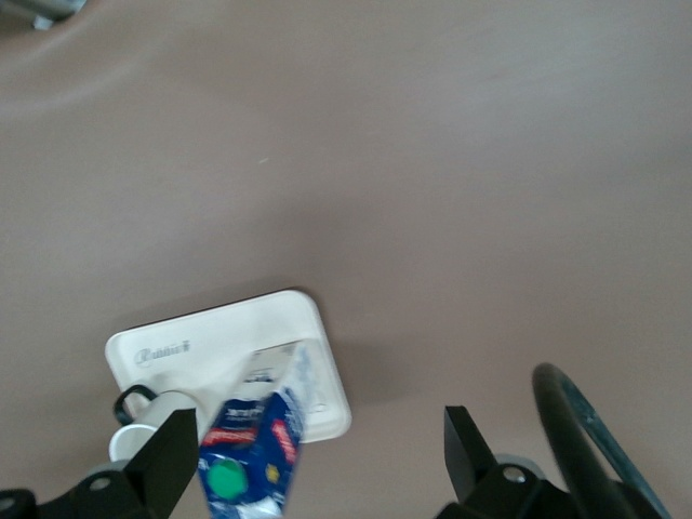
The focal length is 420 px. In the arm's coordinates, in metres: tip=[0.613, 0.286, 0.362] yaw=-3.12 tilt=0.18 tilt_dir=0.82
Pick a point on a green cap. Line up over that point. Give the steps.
Green cap: pixel (227, 478)
Going straight down, the gripper lands at: (374, 237)
Offset right in the picture ~ -0.114 m
Offset up in the picture ~ -0.174 m
Picture right, in the arm's axes = (cos(yaw), sin(yaw)) = (cos(-3.12), sin(-3.12)) = (-1.000, -0.022)
Picture up, in the arm's axes = (-sin(yaw), cos(yaw)) = (0.022, -1.000)
Move = offset right * picture right + offset up * picture up = -0.114 * (-1.000, -0.022) + (-0.174) * (0.022, -1.000) = (0.110, 0.177) m
Target = tip + move = (0.613, 0.286) + (0.110, 0.177) = (0.723, 0.463) m
Length of the move = sqrt(0.110**2 + 0.177**2) = 0.208 m
Lined up before the move (within 0.02 m)? 0.208 >= 0.02, so no
